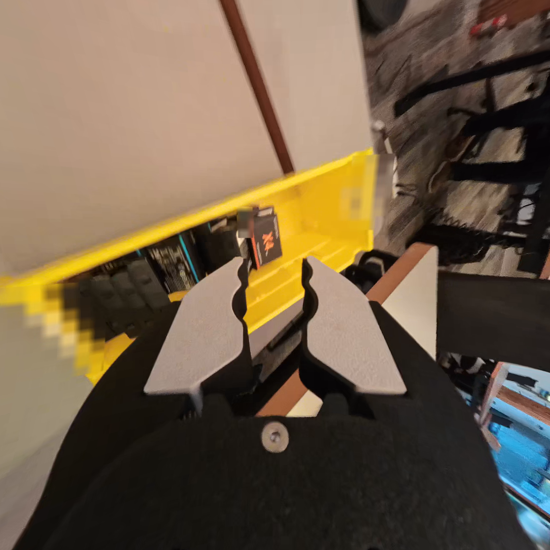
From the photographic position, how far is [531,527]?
3946 mm

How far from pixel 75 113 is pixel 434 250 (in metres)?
0.480

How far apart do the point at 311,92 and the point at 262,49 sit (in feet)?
0.239

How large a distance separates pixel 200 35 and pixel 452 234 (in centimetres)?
218.0

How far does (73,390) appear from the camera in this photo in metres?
0.224

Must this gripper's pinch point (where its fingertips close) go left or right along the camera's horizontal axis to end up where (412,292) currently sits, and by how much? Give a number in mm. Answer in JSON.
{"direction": "right", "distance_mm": 235}

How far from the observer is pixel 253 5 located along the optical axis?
0.705 ft

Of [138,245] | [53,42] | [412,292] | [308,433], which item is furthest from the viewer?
[412,292]

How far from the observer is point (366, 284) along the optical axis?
82.1 centimetres

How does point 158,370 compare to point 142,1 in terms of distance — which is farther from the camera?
point 142,1

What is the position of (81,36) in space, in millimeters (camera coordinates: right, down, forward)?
(-135, -167, 162)

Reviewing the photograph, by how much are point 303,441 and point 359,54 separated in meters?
0.418

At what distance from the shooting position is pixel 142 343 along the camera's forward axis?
7.5cm

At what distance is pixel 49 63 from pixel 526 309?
3.632ft

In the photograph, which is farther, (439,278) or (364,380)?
(439,278)

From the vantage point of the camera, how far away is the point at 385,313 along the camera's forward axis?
0.087 metres

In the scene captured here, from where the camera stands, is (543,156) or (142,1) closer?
(142,1)

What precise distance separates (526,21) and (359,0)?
87.64 inches

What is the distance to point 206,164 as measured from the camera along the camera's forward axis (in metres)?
0.234

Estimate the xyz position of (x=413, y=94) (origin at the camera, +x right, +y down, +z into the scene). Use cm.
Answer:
(81.5, -105.7, 135.5)

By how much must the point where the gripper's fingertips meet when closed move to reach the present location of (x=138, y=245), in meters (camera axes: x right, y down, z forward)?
(-0.078, -0.008, -0.012)

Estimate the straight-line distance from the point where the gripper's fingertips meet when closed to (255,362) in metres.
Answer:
1.216

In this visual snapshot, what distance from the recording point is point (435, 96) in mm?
1531

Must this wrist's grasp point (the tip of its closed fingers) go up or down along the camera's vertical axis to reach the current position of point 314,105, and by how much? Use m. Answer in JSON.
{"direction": "up", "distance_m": 0.199}

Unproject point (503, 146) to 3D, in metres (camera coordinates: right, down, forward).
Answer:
(2.438, -1.369, 2.459)

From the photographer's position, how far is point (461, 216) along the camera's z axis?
2.453 metres

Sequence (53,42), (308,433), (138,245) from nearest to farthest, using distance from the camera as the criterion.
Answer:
1. (308,433)
2. (138,245)
3. (53,42)
